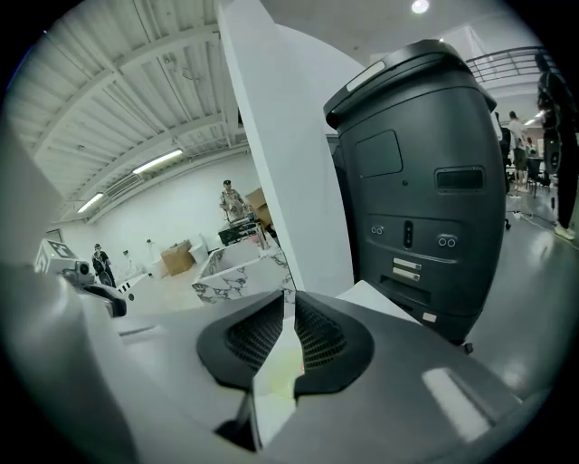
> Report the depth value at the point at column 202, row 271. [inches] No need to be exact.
Roughly 25 in.
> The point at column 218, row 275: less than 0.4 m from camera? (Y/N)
N
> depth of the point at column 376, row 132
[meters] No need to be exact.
0.32 m, roughly.
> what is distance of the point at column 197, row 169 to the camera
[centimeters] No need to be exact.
The depth is 333 cm.
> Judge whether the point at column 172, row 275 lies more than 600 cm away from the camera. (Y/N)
N
